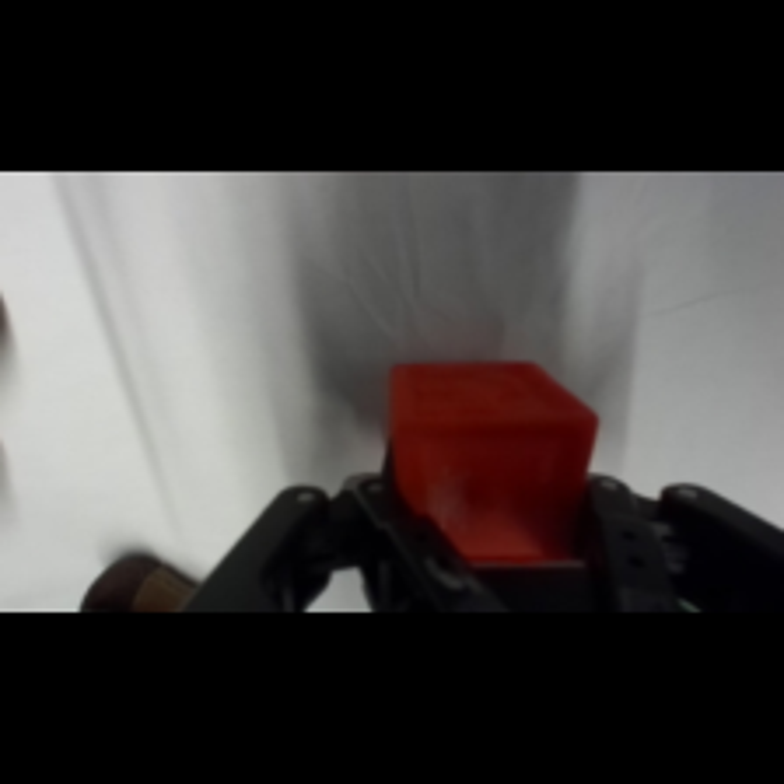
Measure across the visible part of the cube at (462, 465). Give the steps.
True size ≈ 5.6 cm
Opposite edges: (393, 465), (586, 465)
Apparent size = 586 - 393 = 193 px
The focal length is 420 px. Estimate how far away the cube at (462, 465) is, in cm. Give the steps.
Depth = focal length · true size / apparent size = 420 · 5.6 / 193 = 12.2 cm
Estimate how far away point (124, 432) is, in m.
0.179
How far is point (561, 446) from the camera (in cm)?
12.0
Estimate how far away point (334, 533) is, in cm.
11.1
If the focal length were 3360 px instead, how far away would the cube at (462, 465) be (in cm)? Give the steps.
Depth = focal length · true size / apparent size = 3360 · 5.6 / 193 = 97.5 cm
